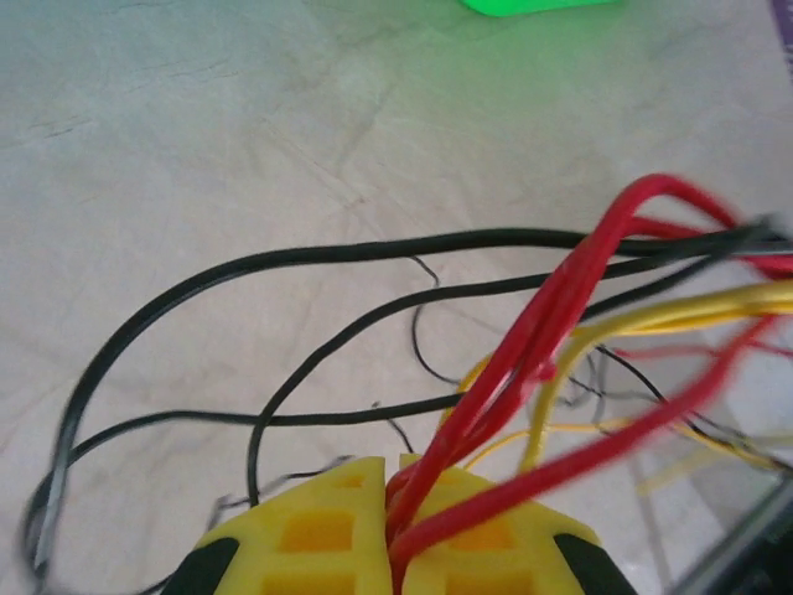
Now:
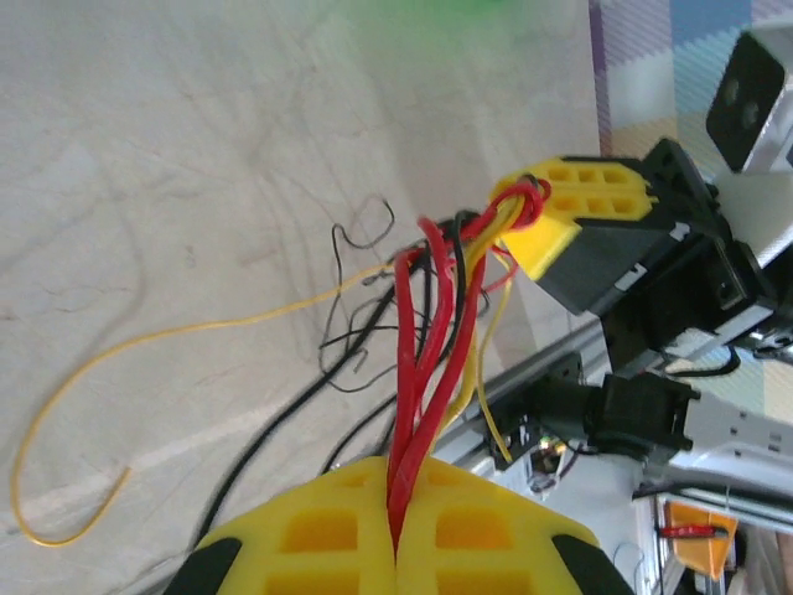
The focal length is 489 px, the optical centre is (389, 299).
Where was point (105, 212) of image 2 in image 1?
[80, 514]
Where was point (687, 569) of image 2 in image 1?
out of view
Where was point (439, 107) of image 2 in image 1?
[559, 185]
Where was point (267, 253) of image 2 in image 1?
hidden
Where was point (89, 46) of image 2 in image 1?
[34, 288]
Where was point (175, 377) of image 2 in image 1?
out of view
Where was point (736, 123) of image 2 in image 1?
moved
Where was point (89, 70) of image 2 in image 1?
[37, 320]
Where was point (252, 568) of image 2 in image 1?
on the gripper
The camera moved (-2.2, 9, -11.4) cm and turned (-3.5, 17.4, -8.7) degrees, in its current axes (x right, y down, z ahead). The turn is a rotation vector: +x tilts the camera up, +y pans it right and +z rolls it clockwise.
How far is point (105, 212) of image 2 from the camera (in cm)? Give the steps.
In image 1: (80, 514)
Lens distortion: small
Corrected for the turn = (80, 514) rotated by (3.5, -17.4, 8.7) degrees = (-214, 464)
Disparity in x = -214 − 105 = -319 px
Pixels from centre = -214 − 389 = -603 px
Depth = (focal length × move right − pixels from centre × move ahead) / disparity = (489 × (-2.2) − (-603) × (-11.4)) / (-319) = (-1075.8 − 6874.2) / (-319) = -7950 / (-319) = 24.9 cm
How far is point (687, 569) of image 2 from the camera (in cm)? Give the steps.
In image 1: out of view, so can't triangulate
Estimated depth ≈ 100.3 cm
